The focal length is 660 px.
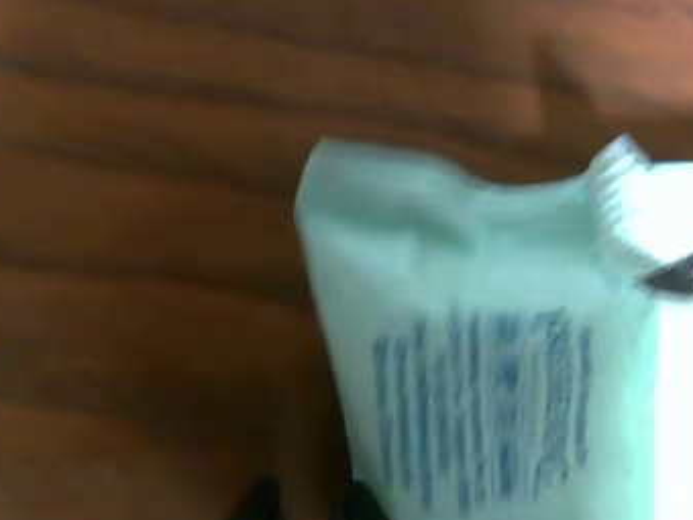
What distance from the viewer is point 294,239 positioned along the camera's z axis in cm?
9.4

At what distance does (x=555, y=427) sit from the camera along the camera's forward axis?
0.251 feet

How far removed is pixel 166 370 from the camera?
0.091 meters

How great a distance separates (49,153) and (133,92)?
0.014 metres

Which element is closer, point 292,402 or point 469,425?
point 469,425

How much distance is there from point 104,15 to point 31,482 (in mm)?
64

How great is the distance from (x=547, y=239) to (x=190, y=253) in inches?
1.83

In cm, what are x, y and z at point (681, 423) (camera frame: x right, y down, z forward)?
(3.9, 1.9, 8.0)

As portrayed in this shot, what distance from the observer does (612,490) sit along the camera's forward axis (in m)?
0.078

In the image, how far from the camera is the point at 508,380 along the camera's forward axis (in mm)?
76

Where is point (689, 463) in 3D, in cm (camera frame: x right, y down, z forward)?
(4.1, 2.5, 8.1)

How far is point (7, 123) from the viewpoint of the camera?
83 mm

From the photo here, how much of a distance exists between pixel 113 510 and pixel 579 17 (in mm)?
100

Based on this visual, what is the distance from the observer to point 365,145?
96 mm

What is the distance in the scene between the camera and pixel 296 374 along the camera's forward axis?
96 millimetres

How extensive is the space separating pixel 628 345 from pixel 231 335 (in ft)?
0.168

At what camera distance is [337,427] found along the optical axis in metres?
0.099

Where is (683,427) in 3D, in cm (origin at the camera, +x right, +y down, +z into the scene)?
(4.0, 2.0, 8.0)

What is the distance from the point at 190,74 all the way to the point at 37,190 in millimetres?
25
